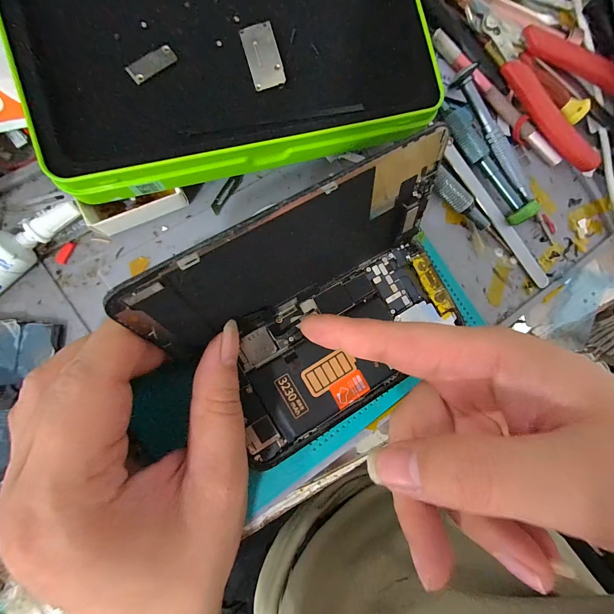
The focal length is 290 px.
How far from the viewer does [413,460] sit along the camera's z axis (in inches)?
3.99

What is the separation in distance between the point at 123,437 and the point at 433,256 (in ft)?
0.59

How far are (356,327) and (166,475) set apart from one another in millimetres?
96

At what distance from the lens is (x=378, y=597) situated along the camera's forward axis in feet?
0.76

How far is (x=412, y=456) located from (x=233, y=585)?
0.41 meters

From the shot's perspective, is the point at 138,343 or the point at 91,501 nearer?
the point at 91,501

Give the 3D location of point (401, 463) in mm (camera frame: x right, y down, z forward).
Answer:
(33, 55, 103)

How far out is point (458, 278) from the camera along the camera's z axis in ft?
0.62

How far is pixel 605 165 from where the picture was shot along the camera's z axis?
20.4cm

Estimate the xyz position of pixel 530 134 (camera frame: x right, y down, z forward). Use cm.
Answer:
(14.8, -11.4, 19.4)

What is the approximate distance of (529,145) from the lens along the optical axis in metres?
0.20

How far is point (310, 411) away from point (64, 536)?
0.10m

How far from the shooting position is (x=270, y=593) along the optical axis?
0.34m

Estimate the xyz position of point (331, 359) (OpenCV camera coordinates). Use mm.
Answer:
(14, 29, 163)

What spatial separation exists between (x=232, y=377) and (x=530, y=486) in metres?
0.11

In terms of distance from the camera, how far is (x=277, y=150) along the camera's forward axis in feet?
0.47

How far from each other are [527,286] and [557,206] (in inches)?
2.47

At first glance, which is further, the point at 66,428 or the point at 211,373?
the point at 211,373

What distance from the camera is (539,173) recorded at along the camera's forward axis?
0.666ft

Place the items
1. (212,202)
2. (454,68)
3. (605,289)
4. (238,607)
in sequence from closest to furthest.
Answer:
(212,202) < (454,68) < (605,289) < (238,607)

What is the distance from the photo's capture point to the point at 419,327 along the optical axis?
0.405ft

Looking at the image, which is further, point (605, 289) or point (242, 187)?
point (605, 289)

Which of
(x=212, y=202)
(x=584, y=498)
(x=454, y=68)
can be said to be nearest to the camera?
(x=584, y=498)
